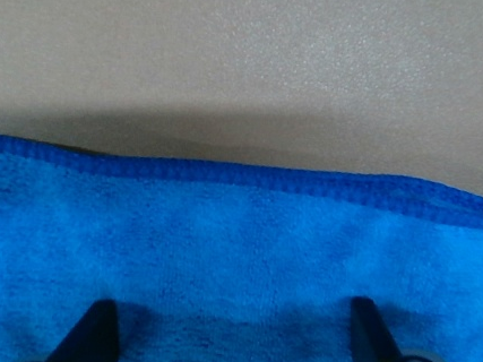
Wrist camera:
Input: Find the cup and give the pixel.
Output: cup not found
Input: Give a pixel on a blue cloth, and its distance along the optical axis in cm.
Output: (239, 264), 13.7 centimetres
